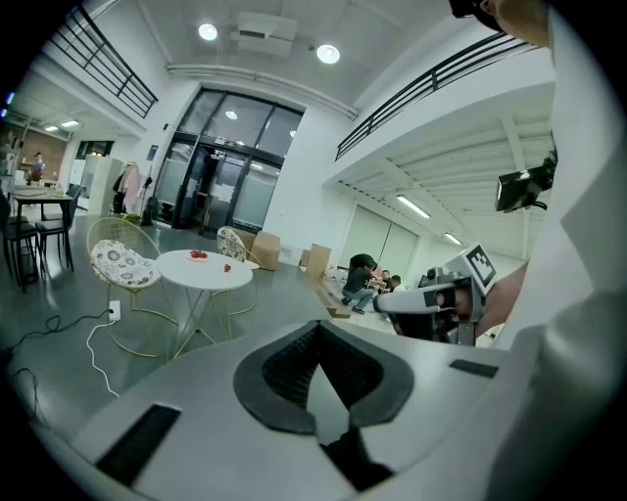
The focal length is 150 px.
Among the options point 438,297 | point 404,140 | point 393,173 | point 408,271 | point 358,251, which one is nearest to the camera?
point 438,297

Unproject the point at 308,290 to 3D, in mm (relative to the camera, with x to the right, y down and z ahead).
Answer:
(-135, 766, 2704)

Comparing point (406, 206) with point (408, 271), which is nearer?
point (406, 206)

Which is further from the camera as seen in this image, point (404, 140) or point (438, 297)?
point (404, 140)

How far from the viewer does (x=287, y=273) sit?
10.640ft

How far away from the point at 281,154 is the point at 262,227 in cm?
215.9

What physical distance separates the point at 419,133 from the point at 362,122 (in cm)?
208.8

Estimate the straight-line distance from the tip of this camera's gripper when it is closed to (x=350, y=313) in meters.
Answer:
2.834

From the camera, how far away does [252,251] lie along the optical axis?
109.23 inches

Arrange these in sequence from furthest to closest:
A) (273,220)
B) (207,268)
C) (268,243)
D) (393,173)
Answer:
1. (273,220)
2. (268,243)
3. (393,173)
4. (207,268)

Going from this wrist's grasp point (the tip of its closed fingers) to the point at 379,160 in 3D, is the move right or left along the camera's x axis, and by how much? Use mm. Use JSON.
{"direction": "right", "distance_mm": 1059}

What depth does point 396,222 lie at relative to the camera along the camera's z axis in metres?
4.940

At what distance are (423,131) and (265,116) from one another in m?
4.320

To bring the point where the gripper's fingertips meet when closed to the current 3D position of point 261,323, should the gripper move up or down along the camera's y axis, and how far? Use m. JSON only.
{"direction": "down", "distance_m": 0.678}

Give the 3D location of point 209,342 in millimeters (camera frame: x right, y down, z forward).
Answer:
(-770, 683, 833)

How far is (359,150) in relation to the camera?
231.3cm

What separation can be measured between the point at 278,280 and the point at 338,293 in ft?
4.962

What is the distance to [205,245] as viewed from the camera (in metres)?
3.004

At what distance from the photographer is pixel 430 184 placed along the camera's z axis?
2295mm

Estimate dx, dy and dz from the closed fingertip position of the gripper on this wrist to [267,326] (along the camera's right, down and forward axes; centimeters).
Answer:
(-47.2, 70.5, 121.1)

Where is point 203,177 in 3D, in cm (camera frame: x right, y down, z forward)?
(-309.0, -198.3, 328.4)

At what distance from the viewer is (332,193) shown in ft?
13.379

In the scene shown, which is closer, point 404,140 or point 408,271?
point 404,140

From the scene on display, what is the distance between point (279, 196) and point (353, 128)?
9.591ft

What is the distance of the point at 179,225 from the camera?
329.4cm

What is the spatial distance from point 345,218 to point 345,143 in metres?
2.134

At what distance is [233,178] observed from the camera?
3.546 meters
